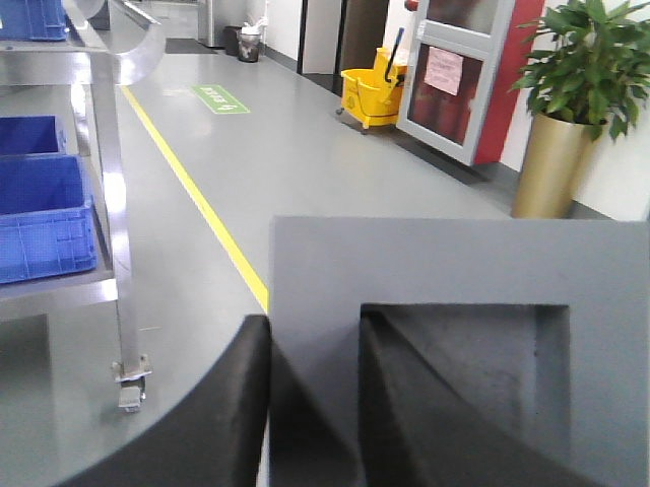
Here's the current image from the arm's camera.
farther of pixel [119, 470] and pixel [302, 286]:
pixel [302, 286]
yellow mop bucket in view:
Yes.
